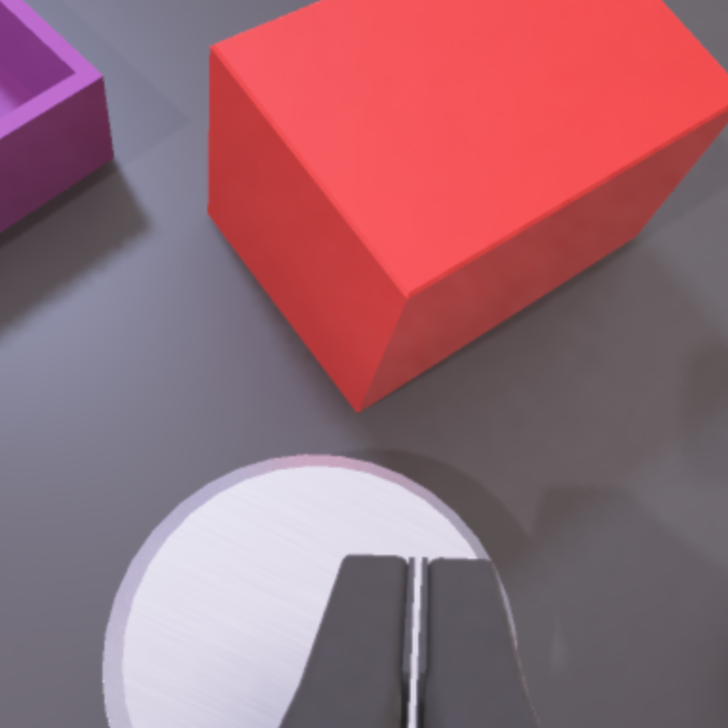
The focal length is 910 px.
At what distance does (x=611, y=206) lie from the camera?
0.226 metres

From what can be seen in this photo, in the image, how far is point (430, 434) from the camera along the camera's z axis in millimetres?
242

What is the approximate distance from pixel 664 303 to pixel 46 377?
176 millimetres

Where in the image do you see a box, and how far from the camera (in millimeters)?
(453, 141), 200 millimeters

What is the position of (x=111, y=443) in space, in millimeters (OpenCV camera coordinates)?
(-62, 20, 227)

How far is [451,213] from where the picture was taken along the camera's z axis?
192 mm

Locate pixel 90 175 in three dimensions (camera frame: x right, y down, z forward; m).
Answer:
(-0.074, -0.051, 0.257)

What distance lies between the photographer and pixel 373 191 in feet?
0.628

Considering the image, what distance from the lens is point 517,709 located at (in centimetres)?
8.8

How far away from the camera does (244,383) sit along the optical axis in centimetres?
23.9

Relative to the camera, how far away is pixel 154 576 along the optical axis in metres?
0.181

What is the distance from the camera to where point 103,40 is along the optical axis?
276 millimetres

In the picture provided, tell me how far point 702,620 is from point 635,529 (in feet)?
0.096

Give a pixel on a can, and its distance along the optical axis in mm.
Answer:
[249,624], 180 mm
